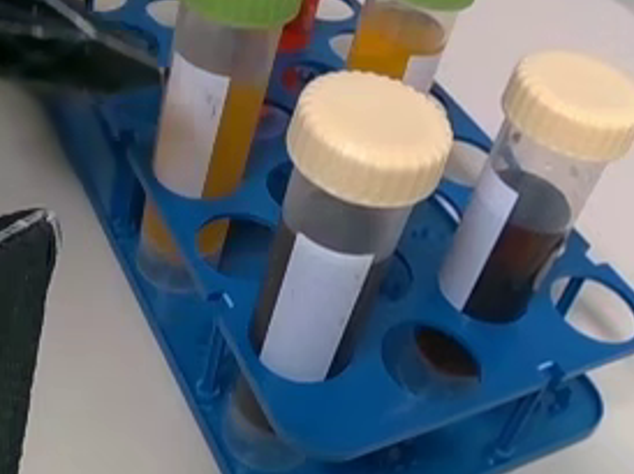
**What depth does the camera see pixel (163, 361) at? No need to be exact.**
11 inches

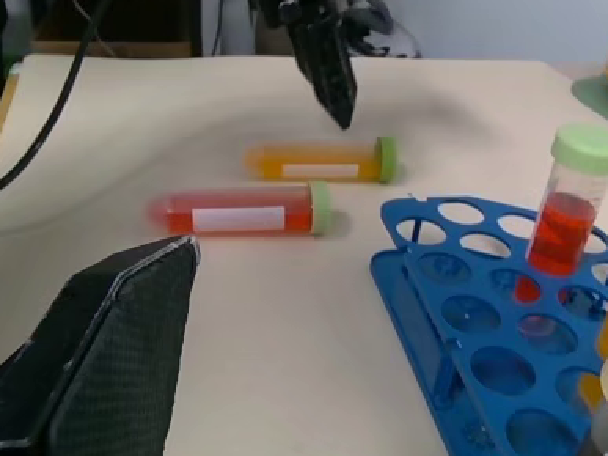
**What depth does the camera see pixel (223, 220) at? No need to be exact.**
15 inches

